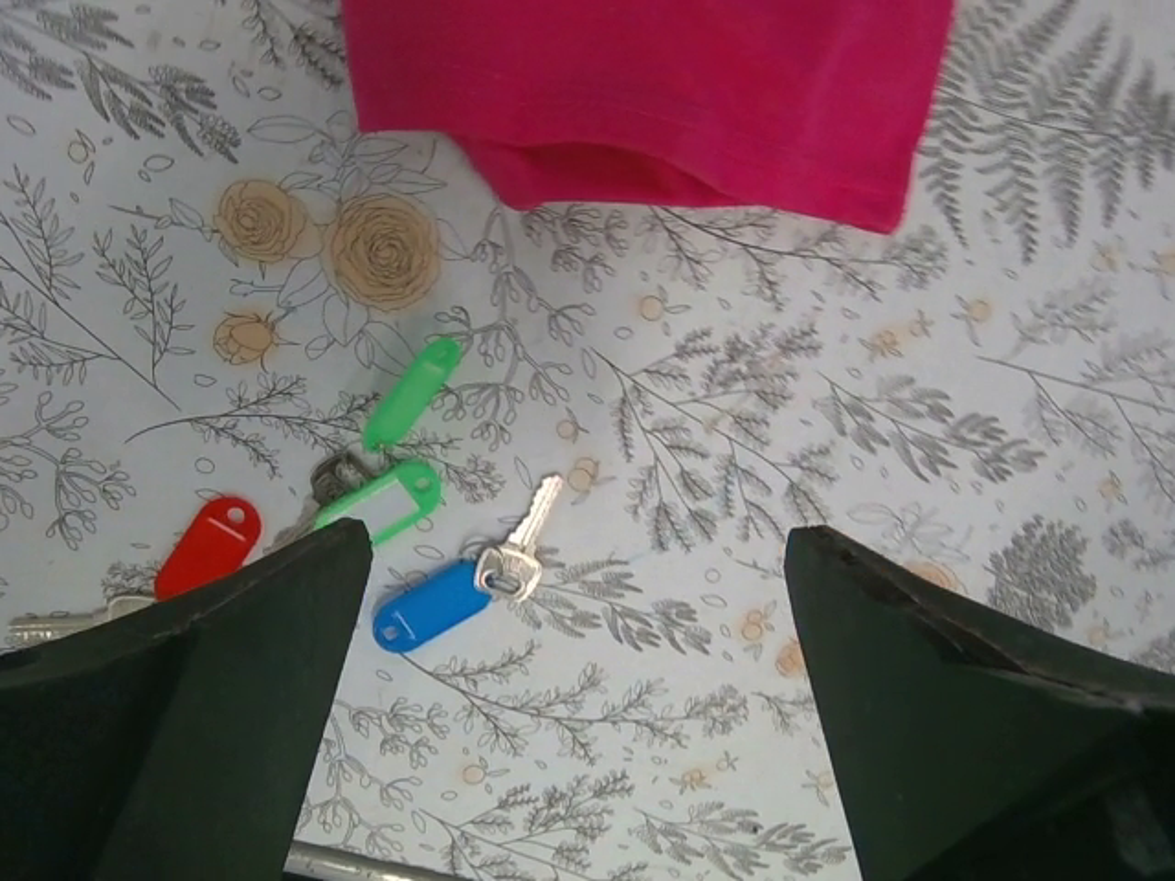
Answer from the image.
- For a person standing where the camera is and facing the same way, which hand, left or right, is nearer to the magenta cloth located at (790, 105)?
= right
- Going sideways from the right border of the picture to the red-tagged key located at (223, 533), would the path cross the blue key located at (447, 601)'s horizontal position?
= yes
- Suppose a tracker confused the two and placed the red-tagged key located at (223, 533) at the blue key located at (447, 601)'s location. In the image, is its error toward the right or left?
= right
